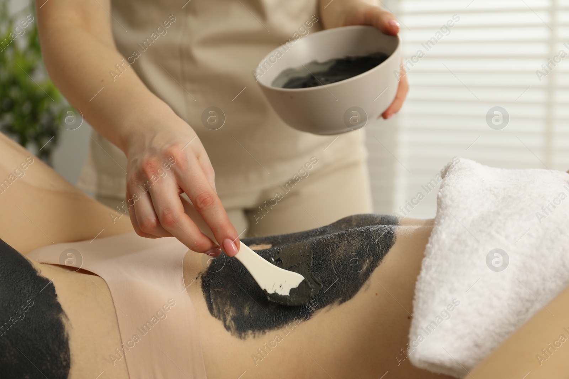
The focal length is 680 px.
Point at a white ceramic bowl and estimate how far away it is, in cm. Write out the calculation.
Location: (337, 95)
Opposite edges: (266, 97), (399, 64)
Apparent size = sqrt((399 - 266)^2 + (97 - 64)^2) = 137 px
Real size: about 15.7 cm
Distance = focal length * real size / apparent size = 680 * 15.7 / 137 = 77.9 cm
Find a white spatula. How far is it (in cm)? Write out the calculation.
Location: (255, 263)
Opposite edges: (182, 201), (290, 290)
Apparent size = sqrt((290 - 182)^2 + (290 - 201)^2) = 140 px
Real size: about 13.5 cm
Distance = focal length * real size / apparent size = 680 * 13.5 / 140 = 65.6 cm
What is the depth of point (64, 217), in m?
0.765
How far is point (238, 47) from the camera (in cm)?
94.3
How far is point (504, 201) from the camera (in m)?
0.623
